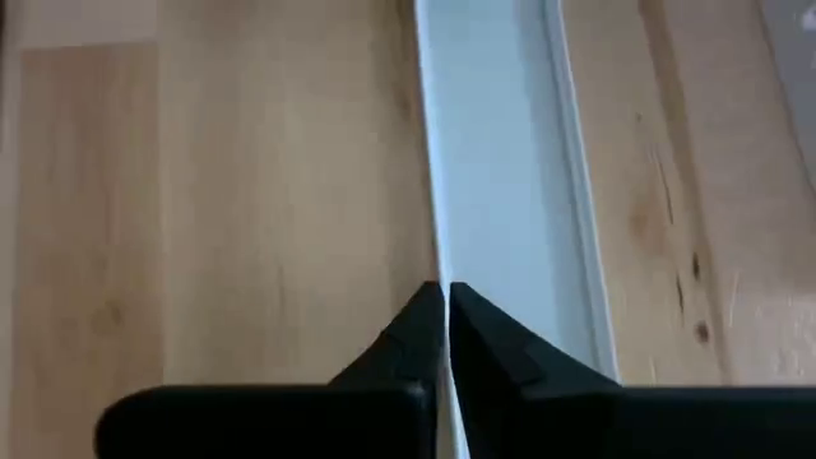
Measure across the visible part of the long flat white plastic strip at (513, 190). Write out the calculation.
Physical span ≈ 5.4 cm
Opposite edges: (434, 203), (588, 179)
Span in the image = sqrt((588 - 434)^2 + (203 - 179)^2) = 156 px
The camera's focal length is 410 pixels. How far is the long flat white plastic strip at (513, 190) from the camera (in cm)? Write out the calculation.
Distance from the camera = focal length * physical span / span in the image = 410 * 5.4 / 156 = 14.2 cm
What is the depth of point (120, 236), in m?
0.135
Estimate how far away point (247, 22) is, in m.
0.148
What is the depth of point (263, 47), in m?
0.147
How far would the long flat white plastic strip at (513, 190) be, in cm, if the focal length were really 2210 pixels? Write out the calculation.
Distance from the camera = focal length * physical span / span in the image = 2210 * 5.4 / 156 = 76.5 cm
